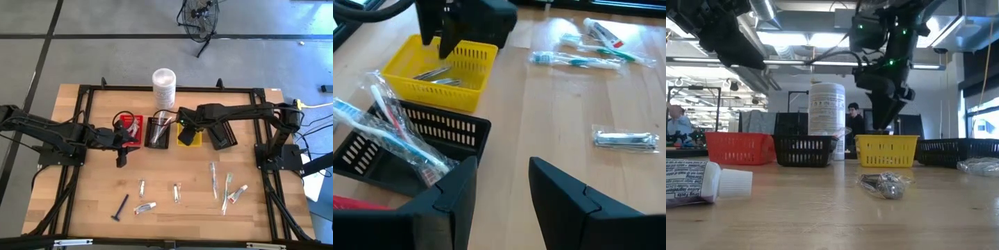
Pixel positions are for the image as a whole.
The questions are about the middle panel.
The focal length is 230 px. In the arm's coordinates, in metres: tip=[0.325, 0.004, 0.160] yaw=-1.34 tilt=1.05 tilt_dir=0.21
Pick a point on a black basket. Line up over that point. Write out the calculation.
Black basket: pixel (397, 175)
Spot straight below the gripper: (486, 246)
Gap right in the picture ≈ -0.112 m
Gap up in the picture ≈ 0.080 m
Picture right, in the arm's axes = (cos(yaw), sin(yaw)) = (cos(-1.34), sin(-1.34)) = (0.229, -0.973)
Picture up, in the arm's axes = (-sin(yaw), cos(yaw)) = (0.973, 0.229)
Move = gap right × picture right + gap up × picture up = -0.112 × (0.229, -0.973) + 0.080 × (0.973, 0.229) = (0.052, 0.127) m
Target = tip + move = (0.325, 0.004) + (0.052, 0.127) = (0.377, 0.131) m
Distance to move = √(0.052² + 0.127²) = 0.137 m
Lined up before the move (within 0.02 m)? 0.137 ≥ 0.02, so no
